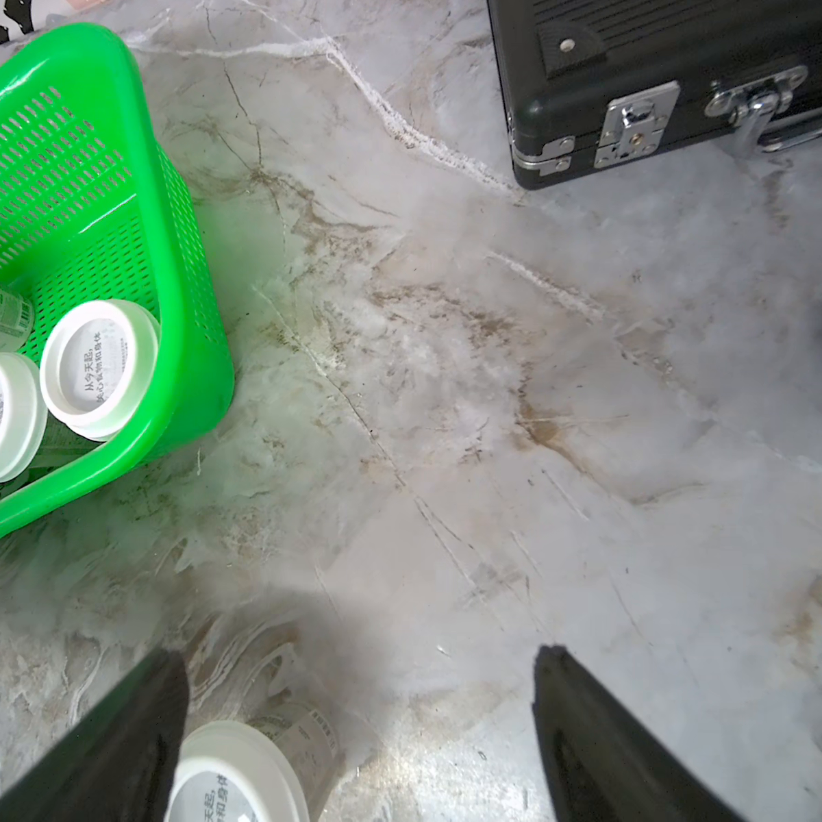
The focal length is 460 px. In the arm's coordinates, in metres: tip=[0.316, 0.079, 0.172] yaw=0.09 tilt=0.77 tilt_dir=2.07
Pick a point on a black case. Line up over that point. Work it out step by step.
Black case: pixel (695, 66)
Going straight down, the gripper lands at: (471, 583)
Offset right in the image ≈ 0.109 m
Offset up in the image ≈ 0.196 m
Image right, in the arm's axes = (cos(yaw), sin(yaw)) = (cos(0.09), sin(0.09)) = (0.996, 0.090)
Image up, in the arm's axes = (-sin(yaw), cos(yaw)) = (-0.090, 0.996)
Move = offset right × image right + offset up × image up = 0.109 × (0.996, 0.090) + 0.196 × (-0.090, 0.996) = (0.091, 0.205) m
Target = tip + move = (0.316, 0.079) + (0.091, 0.205) = (0.407, 0.284) m
Length of the move = √(0.091² + 0.205²) = 0.224 m
Already lined up (within 0.02 m)? 0.224 ≥ 0.02, so no
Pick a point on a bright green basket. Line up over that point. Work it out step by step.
Bright green basket: pixel (42, 178)
Going straight down, the gripper lands at: (471, 583)
Offset right in the image ≈ -0.288 m
Offset up in the image ≈ 0.257 m
Image right, in the arm's axes = (cos(yaw), sin(yaw)) = (cos(0.09), sin(0.09)) = (0.996, 0.090)
Image up, in the arm's axes = (-sin(yaw), cos(yaw)) = (-0.090, 0.996)
Move = offset right × image right + offset up × image up = -0.288 × (0.996, 0.090) + 0.257 × (-0.090, 0.996) = (-0.310, 0.230) m
Target = tip + move = (0.316, 0.079) + (-0.310, 0.230) = (0.006, 0.309) m
Length of the move = √((-0.310)² + 0.230²) = 0.386 m
Already lined up (within 0.02 m)? 0.386 ≥ 0.02, so no
